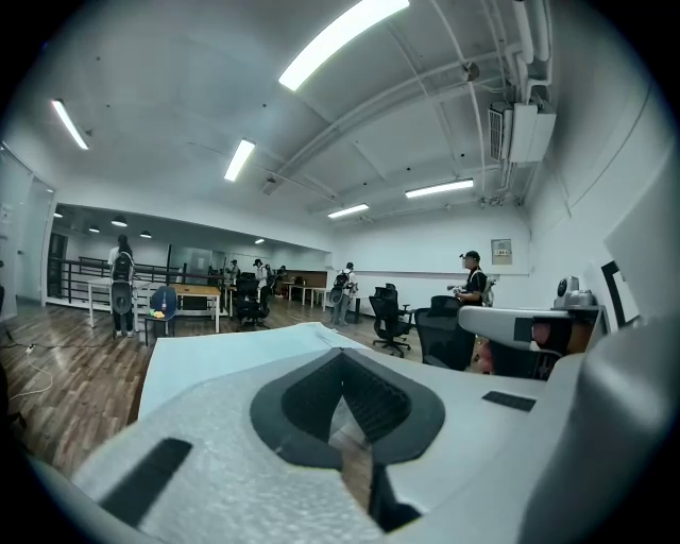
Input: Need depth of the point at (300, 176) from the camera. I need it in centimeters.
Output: ~334 centimeters
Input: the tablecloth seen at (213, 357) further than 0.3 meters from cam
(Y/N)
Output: Y
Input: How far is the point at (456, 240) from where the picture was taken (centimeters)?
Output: ~333 centimeters
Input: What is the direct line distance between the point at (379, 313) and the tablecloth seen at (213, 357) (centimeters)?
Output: ~217 centimeters
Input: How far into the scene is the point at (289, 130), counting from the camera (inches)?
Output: ~83 inches
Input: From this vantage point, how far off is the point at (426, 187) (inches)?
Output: ~95 inches
